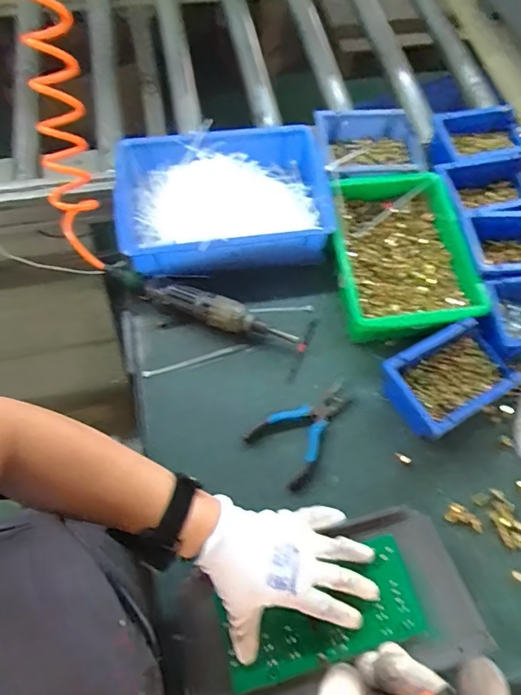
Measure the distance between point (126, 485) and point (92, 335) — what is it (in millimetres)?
1094

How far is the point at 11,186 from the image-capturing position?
2.528 ft

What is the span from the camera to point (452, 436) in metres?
0.607

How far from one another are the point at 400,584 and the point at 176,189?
615mm

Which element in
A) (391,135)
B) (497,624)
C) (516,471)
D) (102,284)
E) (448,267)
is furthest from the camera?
(102,284)

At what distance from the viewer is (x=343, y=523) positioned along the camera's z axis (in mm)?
496

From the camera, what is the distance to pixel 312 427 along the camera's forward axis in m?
0.595

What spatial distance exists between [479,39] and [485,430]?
0.994m

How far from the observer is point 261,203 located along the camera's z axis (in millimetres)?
741

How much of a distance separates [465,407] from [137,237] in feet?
1.656

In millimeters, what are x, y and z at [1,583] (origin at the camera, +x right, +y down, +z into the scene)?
(-140, 127, 252)

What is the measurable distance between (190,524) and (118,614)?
0.084 meters

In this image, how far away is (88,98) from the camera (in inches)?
27.24

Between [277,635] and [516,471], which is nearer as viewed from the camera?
[277,635]

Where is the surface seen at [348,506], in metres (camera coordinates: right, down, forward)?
(0.106, 0.192, 0.563)

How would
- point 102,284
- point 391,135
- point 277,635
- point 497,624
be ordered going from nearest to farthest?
point 277,635 → point 497,624 → point 391,135 → point 102,284

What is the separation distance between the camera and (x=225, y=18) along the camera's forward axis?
1.240 m

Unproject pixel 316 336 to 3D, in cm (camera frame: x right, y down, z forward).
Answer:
(7.9, -1.6, 65.9)

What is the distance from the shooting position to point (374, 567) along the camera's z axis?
475 mm

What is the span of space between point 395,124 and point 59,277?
1122 mm

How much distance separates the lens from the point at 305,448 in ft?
1.912

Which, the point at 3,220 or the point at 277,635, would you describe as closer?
the point at 277,635

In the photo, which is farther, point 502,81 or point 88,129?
point 502,81
